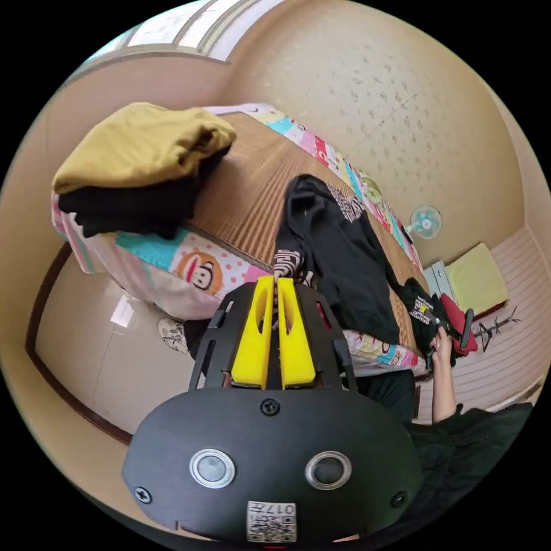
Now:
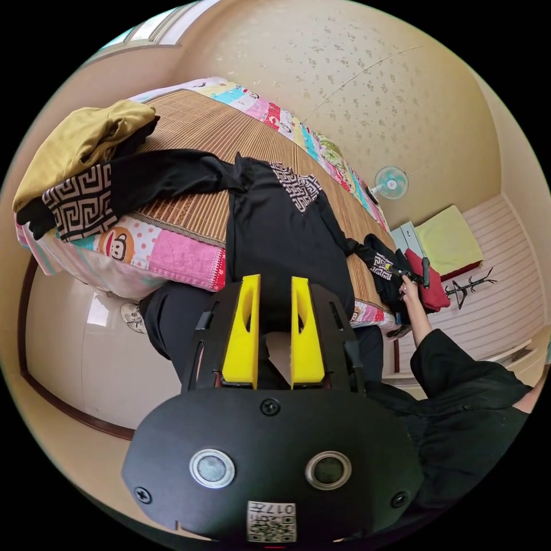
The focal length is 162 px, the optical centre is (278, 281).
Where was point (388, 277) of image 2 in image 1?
[427, 321]
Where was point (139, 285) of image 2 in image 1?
[204, 314]
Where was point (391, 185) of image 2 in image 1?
[426, 224]
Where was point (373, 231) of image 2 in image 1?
[413, 275]
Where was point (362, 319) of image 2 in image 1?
[401, 363]
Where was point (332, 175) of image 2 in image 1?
[374, 214]
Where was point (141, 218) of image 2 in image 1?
[227, 250]
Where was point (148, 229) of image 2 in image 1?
[235, 262]
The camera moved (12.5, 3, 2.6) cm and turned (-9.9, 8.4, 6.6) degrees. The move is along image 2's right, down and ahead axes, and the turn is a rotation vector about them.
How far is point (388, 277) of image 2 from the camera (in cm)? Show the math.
Match in image 1: (427, 321)
Lens distortion: too large to triangulate
Depth by eye ≈ 75.9 cm
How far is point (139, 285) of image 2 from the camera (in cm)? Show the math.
Match in image 1: (204, 314)
Lens distortion: too large to triangulate
Depth by eye ≈ 31.3 cm
